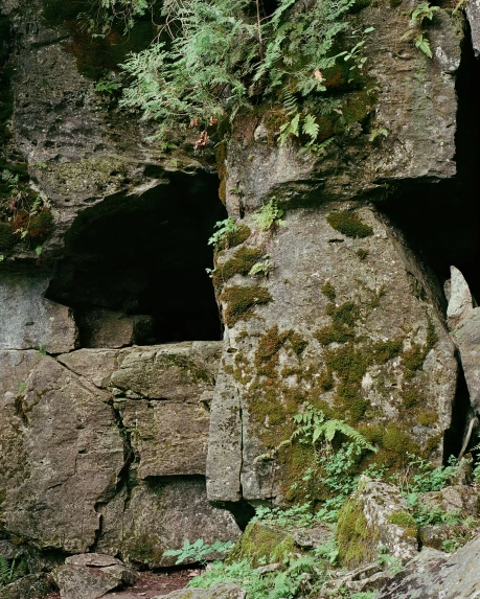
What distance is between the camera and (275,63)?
325 inches

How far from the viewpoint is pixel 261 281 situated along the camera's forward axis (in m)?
8.16

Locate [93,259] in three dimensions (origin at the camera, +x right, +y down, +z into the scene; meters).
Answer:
(-2.05, -0.56, 10.56)

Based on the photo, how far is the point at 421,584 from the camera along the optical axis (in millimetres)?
4429

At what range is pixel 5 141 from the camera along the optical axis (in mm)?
10630

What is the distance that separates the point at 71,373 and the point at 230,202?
334 centimetres

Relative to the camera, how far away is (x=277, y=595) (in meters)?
5.78

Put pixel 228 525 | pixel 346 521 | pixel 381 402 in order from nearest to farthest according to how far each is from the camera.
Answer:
1. pixel 346 521
2. pixel 381 402
3. pixel 228 525

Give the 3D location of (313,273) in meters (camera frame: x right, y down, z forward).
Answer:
(0.77, -0.28, 7.98)

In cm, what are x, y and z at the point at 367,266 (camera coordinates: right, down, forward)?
(133, -35, 790)

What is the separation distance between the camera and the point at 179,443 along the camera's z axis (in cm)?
962

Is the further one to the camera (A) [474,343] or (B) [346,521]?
(A) [474,343]

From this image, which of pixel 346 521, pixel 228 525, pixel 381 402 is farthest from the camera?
pixel 228 525

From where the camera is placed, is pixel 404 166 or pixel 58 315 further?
pixel 58 315

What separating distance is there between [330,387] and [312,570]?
214 centimetres

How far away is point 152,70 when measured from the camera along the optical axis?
9166 mm

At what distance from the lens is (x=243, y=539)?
7.33 metres

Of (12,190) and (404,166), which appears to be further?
(12,190)

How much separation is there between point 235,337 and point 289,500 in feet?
5.84

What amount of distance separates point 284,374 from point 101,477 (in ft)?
10.8

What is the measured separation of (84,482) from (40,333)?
83.5 inches

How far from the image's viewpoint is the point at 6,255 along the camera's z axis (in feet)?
33.1

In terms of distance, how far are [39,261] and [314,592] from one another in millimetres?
6135
